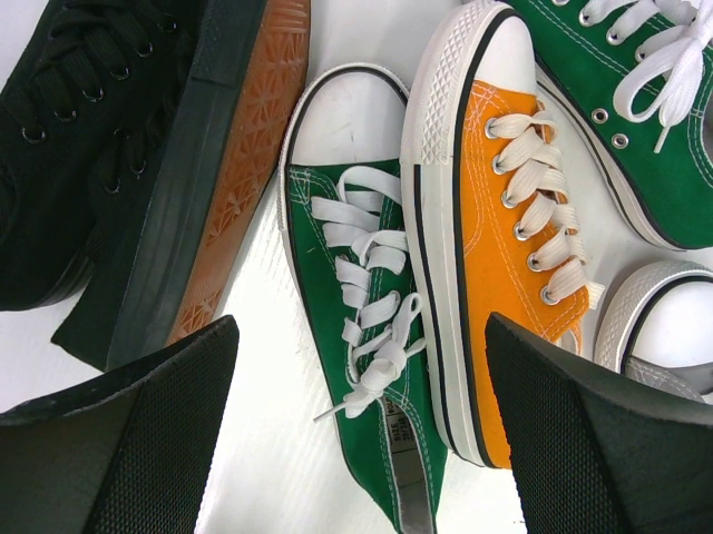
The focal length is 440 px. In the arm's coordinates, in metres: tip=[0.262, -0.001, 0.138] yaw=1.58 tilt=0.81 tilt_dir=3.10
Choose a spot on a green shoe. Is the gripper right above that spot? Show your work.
Green shoe: at (340, 188)
Going straight down, the gripper lands at: (353, 296)
Error right in the image ≈ -0.006 m
Error up in the image ≈ 0.054 m
Image right, in the arm's axes = (cos(yaw), sin(yaw)) = (cos(1.58), sin(1.58)) = (-0.009, 1.000)
Image up, in the arm's axes = (-sin(yaw), cos(yaw)) = (-1.000, -0.009)
Move = error right × image right + error up × image up = -0.006 × (-0.009, 1.000) + 0.054 × (-1.000, -0.009) = (-0.054, -0.006) m
Target = tip + move = (0.262, -0.001) + (-0.054, -0.006) = (0.208, -0.007) m
Distance to move = √((-0.054)² + (-0.006)²) = 0.054 m
Lined up (within 0.02 m)? 0.054 ≥ 0.02, so no
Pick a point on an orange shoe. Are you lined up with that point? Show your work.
Orange shoe: at (494, 241)
Going straight down, the gripper lands at: (353, 296)
Error right in the image ≈ 0.064 m
Error up in the image ≈ 0.026 m
Image right, in the arm's axes = (cos(yaw), sin(yaw)) = (cos(1.58), sin(1.58)) = (-0.009, 1.000)
Image up, in the arm's axes = (-sin(yaw), cos(yaw)) = (-1.000, -0.009)
Move = error right × image right + error up × image up = 0.064 × (-0.009, 1.000) + 0.026 × (-1.000, -0.009) = (-0.027, 0.064) m
Target = tip + move = (0.262, -0.001) + (-0.027, 0.064) = (0.235, 0.063) m
Distance to move = √((-0.027)² + 0.064²) = 0.069 m
Lined up (within 0.02 m)? 0.069 ≥ 0.02, so no
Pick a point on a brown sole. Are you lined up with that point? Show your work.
Brown sole: at (273, 86)
Going straight down, the gripper lands at: (353, 296)
Error right in the image ≈ -0.035 m
Error up in the image ≈ 0.098 m
Image right, in the arm's axes = (cos(yaw), sin(yaw)) = (cos(1.58), sin(1.58)) = (-0.009, 1.000)
Image up, in the arm's axes = (-sin(yaw), cos(yaw)) = (-1.000, -0.009)
Move = error right × image right + error up × image up = -0.035 × (-0.009, 1.000) + 0.098 × (-1.000, -0.009) = (-0.098, -0.036) m
Target = tip + move = (0.262, -0.001) + (-0.098, -0.036) = (0.164, -0.037) m
Distance to move = √((-0.098)² + (-0.036)²) = 0.104 m
Lined up (within 0.02 m)? 0.104 ≥ 0.02, so no
